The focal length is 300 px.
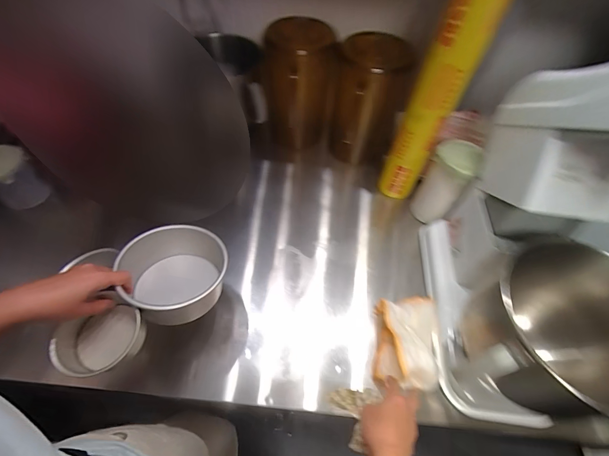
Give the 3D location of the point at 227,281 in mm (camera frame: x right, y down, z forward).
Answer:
(-167, 116, 653)

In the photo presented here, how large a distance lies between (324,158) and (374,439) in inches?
28.54

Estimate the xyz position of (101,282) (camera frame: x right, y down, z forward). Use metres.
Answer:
(-0.279, 0.075, 0.414)

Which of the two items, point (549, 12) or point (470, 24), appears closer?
point (470, 24)

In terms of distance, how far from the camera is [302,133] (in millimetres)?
863

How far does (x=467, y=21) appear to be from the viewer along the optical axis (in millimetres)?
460

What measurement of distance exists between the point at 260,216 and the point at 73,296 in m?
0.421

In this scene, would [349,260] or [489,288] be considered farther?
[349,260]

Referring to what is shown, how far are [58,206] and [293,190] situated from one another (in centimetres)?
63.4

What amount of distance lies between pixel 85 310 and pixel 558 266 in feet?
2.183

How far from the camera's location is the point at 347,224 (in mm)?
759

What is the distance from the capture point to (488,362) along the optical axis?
37.8 cm

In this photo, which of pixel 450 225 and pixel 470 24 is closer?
pixel 470 24

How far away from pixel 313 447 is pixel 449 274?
0.905 metres

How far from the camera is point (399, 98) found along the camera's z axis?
68.7 centimetres

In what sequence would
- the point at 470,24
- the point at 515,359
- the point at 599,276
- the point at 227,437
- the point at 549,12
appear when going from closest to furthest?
the point at 515,359 → the point at 599,276 → the point at 470,24 → the point at 549,12 → the point at 227,437

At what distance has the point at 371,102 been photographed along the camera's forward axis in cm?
70.2

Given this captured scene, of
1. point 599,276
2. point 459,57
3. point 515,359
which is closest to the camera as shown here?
point 515,359

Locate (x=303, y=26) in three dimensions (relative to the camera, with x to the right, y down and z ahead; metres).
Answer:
(-0.004, -0.502, 0.752)

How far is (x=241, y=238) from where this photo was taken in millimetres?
710

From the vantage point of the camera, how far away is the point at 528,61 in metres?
0.724

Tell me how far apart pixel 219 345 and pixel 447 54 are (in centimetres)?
66.1

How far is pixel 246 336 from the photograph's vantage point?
58.4 centimetres
